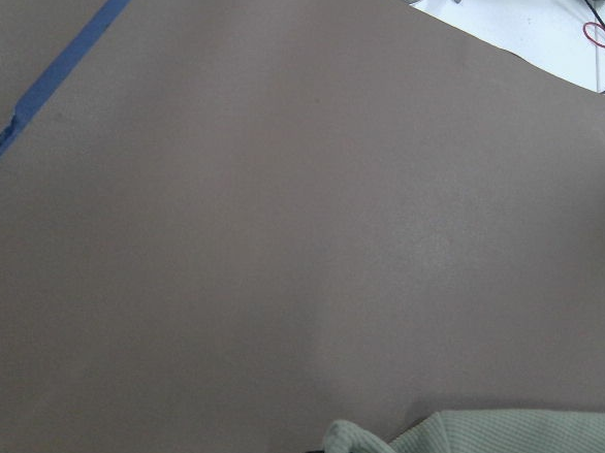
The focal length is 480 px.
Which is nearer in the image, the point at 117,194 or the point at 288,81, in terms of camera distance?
the point at 117,194

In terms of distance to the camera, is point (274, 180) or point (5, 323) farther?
point (274, 180)

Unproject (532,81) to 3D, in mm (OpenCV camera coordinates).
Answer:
(158, -100, 330)

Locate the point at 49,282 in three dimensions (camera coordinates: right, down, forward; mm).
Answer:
(-99, 22, 187)

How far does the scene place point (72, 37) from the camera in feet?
0.789

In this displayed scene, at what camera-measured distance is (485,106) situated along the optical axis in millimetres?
305

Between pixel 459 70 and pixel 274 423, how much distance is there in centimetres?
24.6

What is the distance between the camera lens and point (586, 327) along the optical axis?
25.0cm

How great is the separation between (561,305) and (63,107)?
0.873 feet

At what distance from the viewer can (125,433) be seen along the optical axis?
172 millimetres

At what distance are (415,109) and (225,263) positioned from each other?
15.3 centimetres

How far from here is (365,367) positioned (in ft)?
0.681

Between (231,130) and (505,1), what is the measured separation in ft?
1.545

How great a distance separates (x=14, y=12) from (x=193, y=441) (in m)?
0.222

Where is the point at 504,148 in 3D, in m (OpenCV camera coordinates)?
(0.123, -0.048, 0.293)

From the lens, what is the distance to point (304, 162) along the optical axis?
0.246 meters

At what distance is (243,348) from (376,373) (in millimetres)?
59

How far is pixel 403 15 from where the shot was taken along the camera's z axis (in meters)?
0.322

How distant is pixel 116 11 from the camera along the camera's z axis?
256 millimetres

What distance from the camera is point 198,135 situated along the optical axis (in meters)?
0.236

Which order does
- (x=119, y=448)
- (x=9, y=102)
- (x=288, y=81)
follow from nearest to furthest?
(x=119, y=448), (x=9, y=102), (x=288, y=81)

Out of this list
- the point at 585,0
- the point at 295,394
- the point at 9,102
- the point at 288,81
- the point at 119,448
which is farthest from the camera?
the point at 585,0

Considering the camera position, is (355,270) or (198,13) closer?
(355,270)
